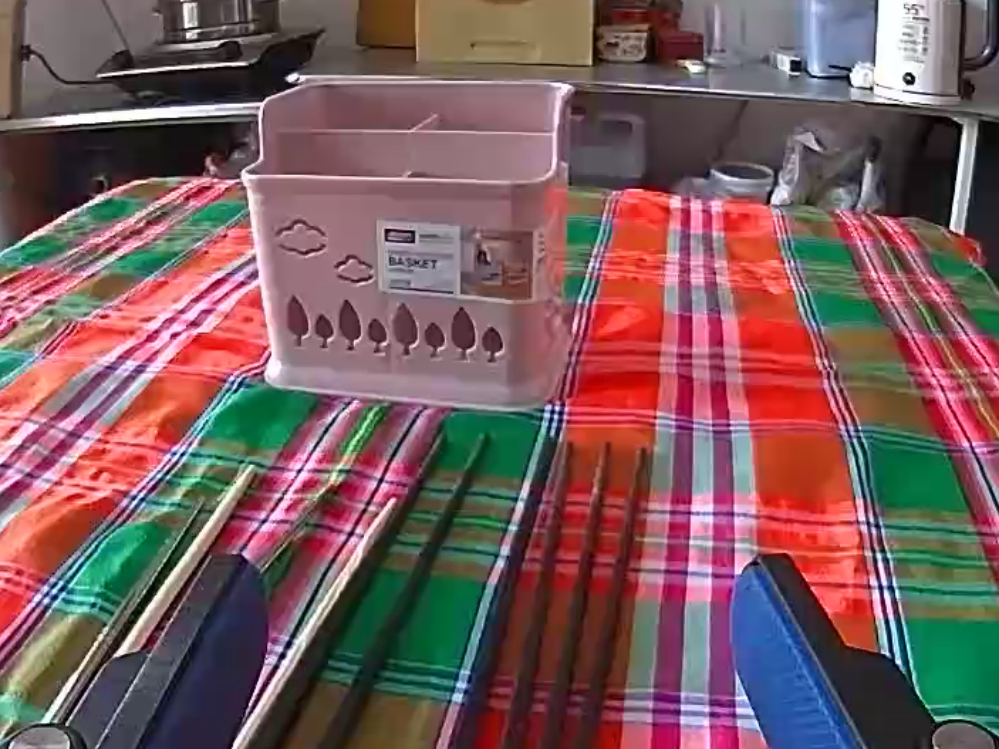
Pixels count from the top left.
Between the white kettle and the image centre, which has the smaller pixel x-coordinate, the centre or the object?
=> the centre
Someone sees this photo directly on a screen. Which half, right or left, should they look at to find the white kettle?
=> right
